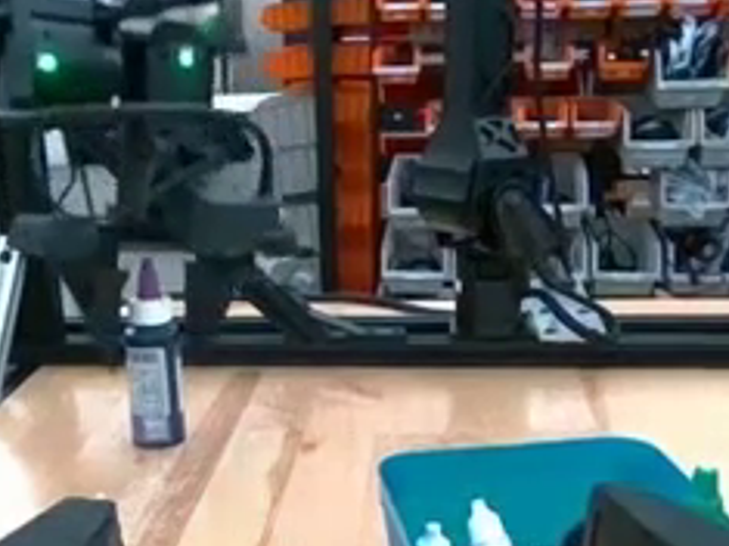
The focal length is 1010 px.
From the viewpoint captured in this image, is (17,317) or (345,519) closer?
(345,519)

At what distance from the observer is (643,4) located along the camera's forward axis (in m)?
2.152

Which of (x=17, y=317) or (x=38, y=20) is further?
(x=17, y=317)

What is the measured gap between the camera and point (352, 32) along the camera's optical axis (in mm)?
2525

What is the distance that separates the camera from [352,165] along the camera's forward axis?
101.30 inches

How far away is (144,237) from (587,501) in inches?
11.91

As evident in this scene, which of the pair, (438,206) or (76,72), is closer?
(76,72)

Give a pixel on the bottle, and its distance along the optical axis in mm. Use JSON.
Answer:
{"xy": [156, 367], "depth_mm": 610}

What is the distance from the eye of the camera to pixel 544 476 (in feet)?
1.448

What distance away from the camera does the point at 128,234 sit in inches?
23.22

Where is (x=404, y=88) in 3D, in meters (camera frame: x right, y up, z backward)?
(0.089, 0.443, -2.493)

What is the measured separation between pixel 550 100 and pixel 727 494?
1804 mm

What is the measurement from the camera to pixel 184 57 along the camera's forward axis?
0.582 m

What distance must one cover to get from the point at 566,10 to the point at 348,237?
2.518 feet

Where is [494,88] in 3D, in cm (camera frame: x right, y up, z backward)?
(8.8, 12.8, -72.7)

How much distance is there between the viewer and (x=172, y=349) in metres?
0.615

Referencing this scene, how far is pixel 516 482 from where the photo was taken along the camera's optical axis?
0.439 m
